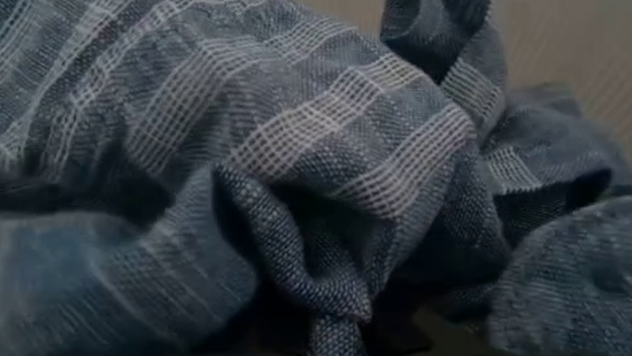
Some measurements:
Operator: The surface at (273, 280) to the surface at (298, 266), how far (centimetres)?
Robot: 0.5 centimetres
Operator: Measure the surface at (391, 345) to the surface at (357, 290), straight line. Give it in centimetres.
Robot: 1.5 centimetres
Operator: Please tell me the depth of the surface at (357, 290) as seen from the camera. Give it in centimetres.
Robot: 7.7 centimetres
Operator: Could you estimate how far the surface at (373, 313) is from the camera (centimetres)?
Robot: 7.3 centimetres
Operator: Kindly provide the distance between the surface at (373, 313) and the surface at (342, 349). Give it in centimetres.
Robot: 0.8 centimetres
Operator: Camera-to-surface at (342, 349) range (centimetres)?
Robot: 7.1 centimetres
Operator: Estimate depth: the surface at (298, 266). Give it in centimetres.
Robot: 7.6 centimetres
